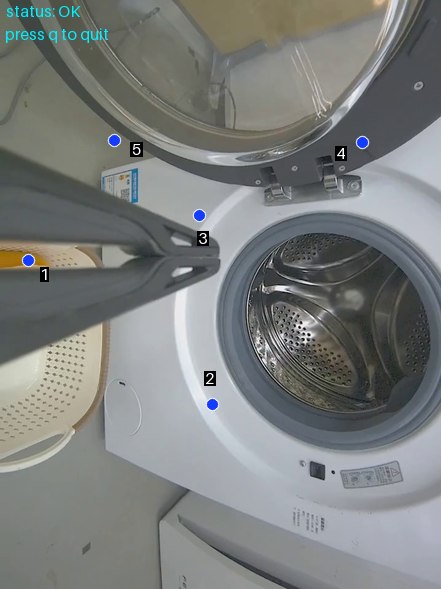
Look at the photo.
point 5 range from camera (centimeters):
69.1
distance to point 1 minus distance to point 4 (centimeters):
13.8
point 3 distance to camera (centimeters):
50.3
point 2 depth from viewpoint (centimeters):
54.2
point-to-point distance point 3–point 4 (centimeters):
27.8
